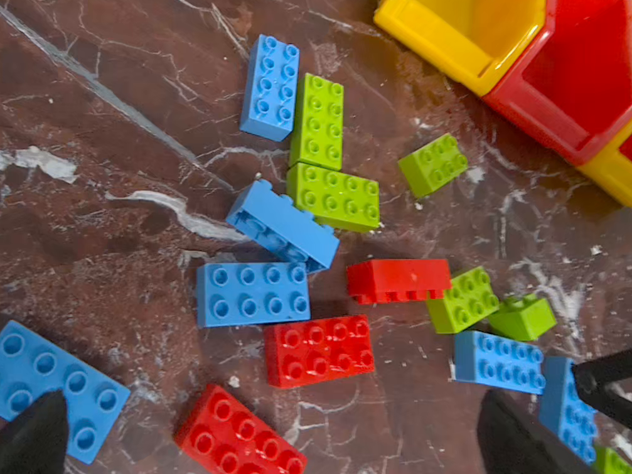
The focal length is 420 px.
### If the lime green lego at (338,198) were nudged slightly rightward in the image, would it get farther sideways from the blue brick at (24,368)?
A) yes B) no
A

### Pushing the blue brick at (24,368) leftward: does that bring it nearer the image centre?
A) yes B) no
B

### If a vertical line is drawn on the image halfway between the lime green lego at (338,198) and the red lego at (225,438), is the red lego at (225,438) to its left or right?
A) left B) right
A

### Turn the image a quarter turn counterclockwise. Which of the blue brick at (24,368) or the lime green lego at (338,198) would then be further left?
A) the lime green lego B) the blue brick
A

